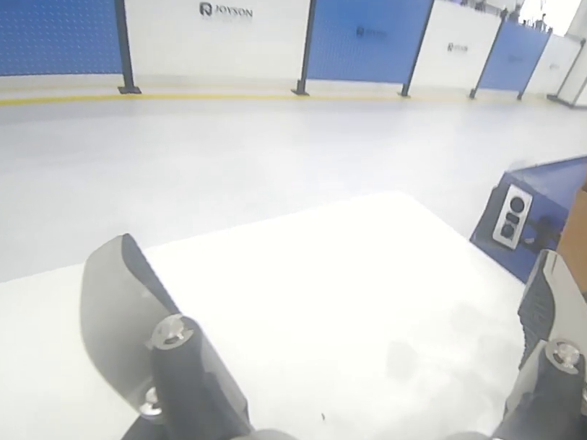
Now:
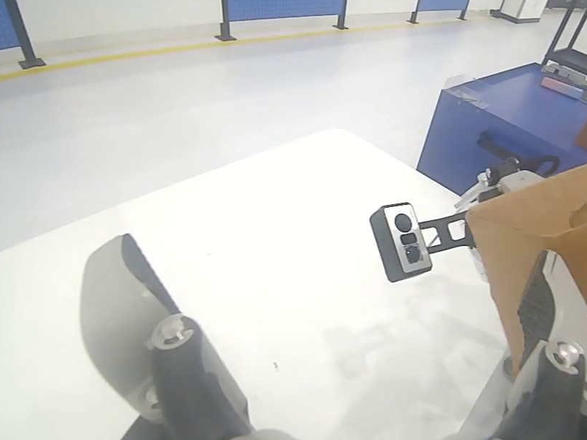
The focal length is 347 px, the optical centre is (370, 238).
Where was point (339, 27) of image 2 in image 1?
[403, 94]
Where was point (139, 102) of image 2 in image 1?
[215, 138]
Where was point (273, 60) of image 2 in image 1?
[338, 116]
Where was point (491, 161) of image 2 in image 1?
[547, 244]
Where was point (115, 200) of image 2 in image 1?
[178, 223]
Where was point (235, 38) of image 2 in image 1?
[309, 94]
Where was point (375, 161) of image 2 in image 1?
[433, 228]
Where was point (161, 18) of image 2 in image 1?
[247, 68]
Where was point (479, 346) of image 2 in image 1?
hidden
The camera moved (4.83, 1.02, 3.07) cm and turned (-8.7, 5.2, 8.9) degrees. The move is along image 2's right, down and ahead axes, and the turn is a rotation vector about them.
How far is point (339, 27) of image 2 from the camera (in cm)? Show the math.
Match in image 1: (403, 94)
Lens distortion: small
Corrected for the turn = (403, 94) rotated by (8.7, -5.2, -8.9) degrees = (344, 27)
Disparity in x = 344 - 339 = 5 px, too small to triangulate
Depth ≈ 375.2 cm
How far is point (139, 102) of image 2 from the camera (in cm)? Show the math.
Match in image 1: (215, 138)
Lens distortion: too large to triangulate
Depth ≈ 206.8 cm
